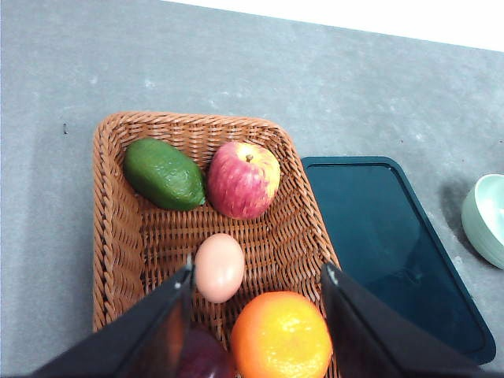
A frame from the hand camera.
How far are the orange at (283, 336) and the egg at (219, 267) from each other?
Between the orange and the egg, the distance is 76 millimetres.
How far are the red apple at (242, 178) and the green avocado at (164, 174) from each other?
Between the red apple and the green avocado, the distance is 71 millimetres.
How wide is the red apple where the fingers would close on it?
The width of the red apple is 69 millimetres.
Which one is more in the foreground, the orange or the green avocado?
Depth-wise, of the orange and the green avocado, the nearer is the orange.
